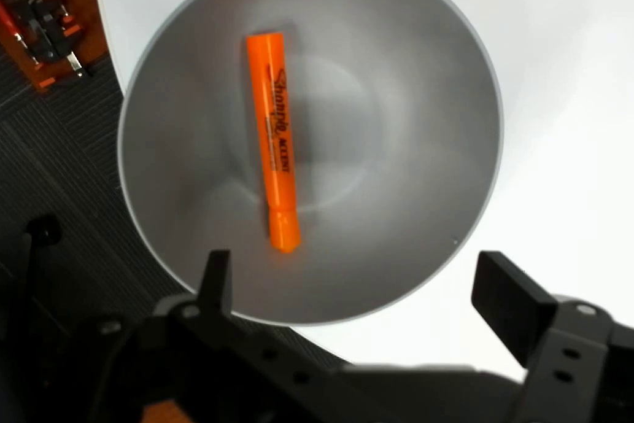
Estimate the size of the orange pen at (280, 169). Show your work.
Physical span ≈ 11.6 cm
Opposite edges: (264, 34), (290, 252)
Span in pixels = √((290 − 264)² + (252 − 34)²) = 220 px
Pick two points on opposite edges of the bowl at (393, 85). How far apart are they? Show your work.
Physical span ≈ 16.7 cm
Opposite edges: (119, 159), (498, 159)
Span in pixels = 498 − 119 = 379 px
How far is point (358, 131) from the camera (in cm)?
25.4
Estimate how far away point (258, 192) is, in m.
0.261
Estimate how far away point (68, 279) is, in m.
1.156
